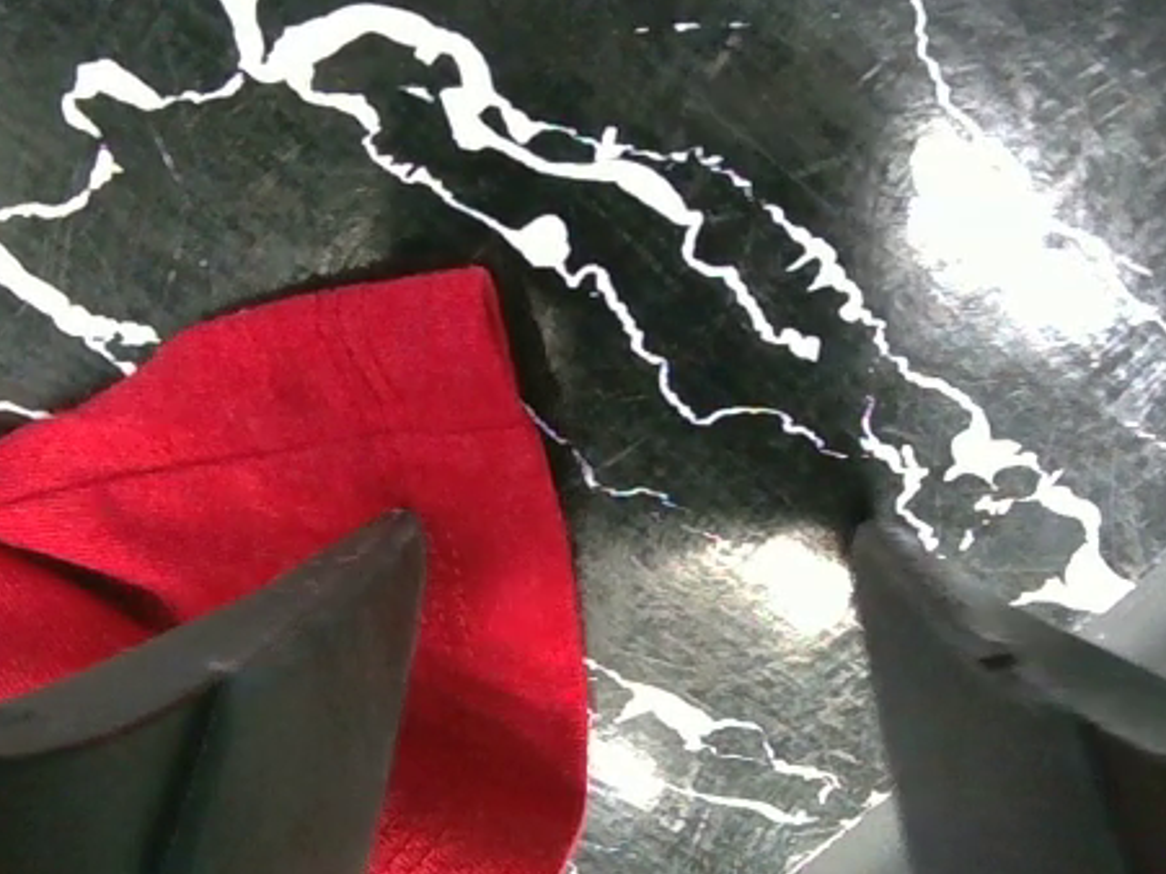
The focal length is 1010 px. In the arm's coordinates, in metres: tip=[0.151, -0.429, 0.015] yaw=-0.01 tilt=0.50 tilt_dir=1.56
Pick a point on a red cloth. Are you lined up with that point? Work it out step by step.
Red cloth: at (283, 422)
Where the gripper would land: (640, 531)
Offset right in the picture ≈ -0.050 m
Offset up in the picture ≈ 0.019 m
Picture right, in the arm's axes = (cos(yaw), sin(yaw)) = (cos(-0.01), sin(-0.01)) = (1.000, -0.010)
Picture up, in the arm's axes = (-sin(yaw), cos(yaw)) = (0.010, 1.000)
Move = offset right × picture right + offset up × picture up = -0.050 × (1.000, -0.010) + 0.019 × (0.010, 1.000) = (-0.050, 0.019) m
New position = tip + move = (0.151, -0.429) + (-0.050, 0.019) = (0.101, -0.410) m
Length of the move = √((-0.050)² + 0.019²) = 0.053 m
Lined up (within 0.02 m)? 0.053 ≥ 0.02, so no
